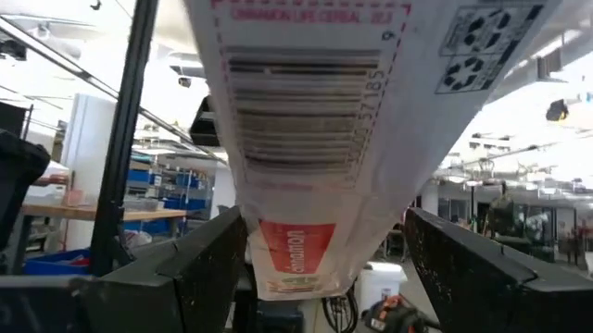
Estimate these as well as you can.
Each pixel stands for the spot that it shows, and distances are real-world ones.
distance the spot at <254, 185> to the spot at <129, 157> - 25.7 inches
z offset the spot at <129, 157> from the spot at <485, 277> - 22.2 inches
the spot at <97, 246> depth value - 23.0 inches
